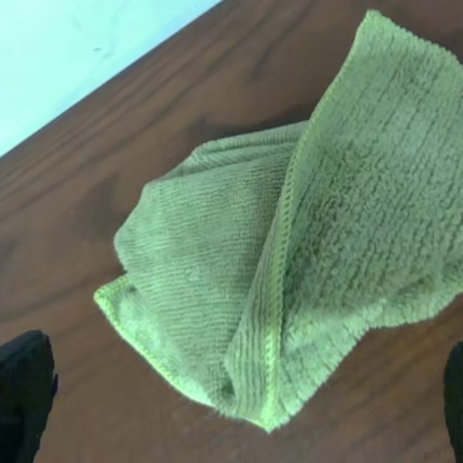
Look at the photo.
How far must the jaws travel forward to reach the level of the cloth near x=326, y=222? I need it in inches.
2.6 inches
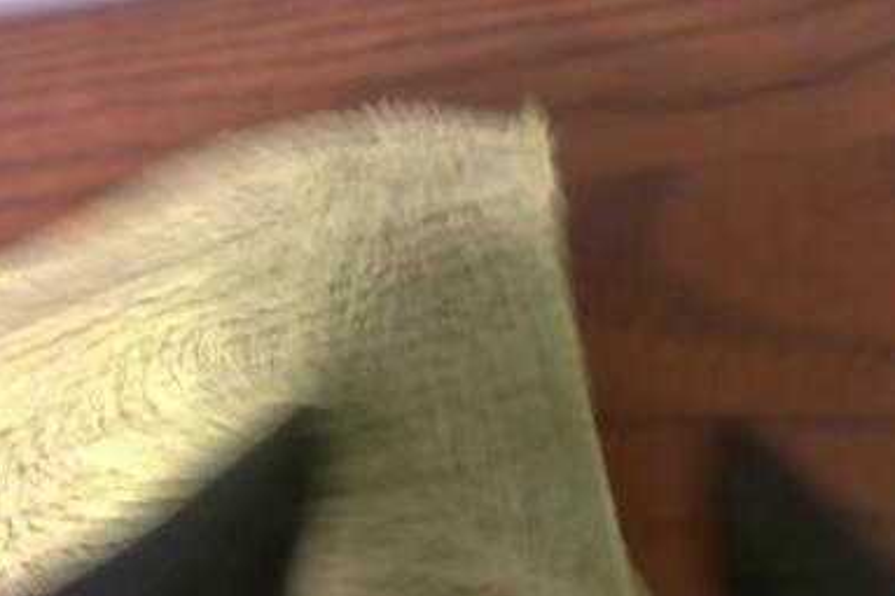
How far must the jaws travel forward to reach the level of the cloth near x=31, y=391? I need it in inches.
1.9 inches
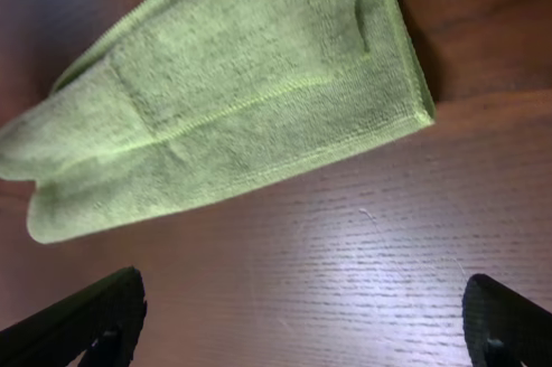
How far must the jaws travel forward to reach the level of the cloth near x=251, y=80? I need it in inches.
4.5 inches
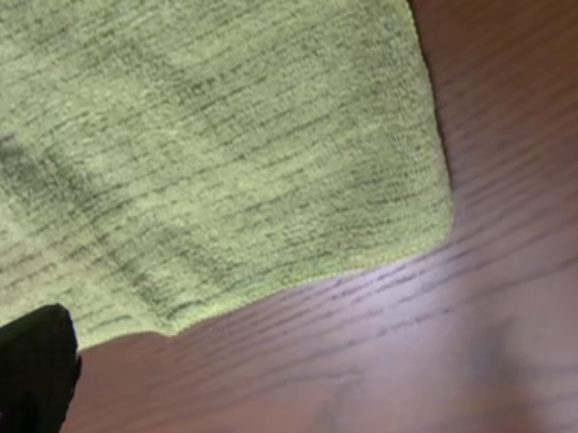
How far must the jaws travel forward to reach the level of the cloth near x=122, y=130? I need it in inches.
4.6 inches
